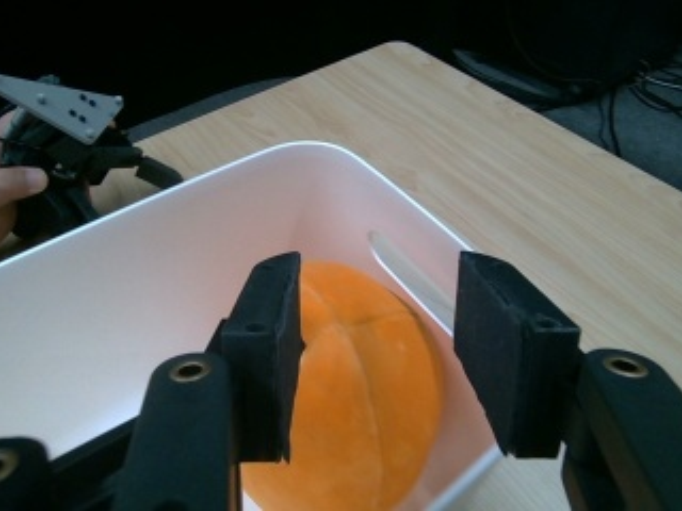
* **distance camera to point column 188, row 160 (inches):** 19.0
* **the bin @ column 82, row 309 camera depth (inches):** 9.3
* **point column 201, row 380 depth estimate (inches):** 2.6
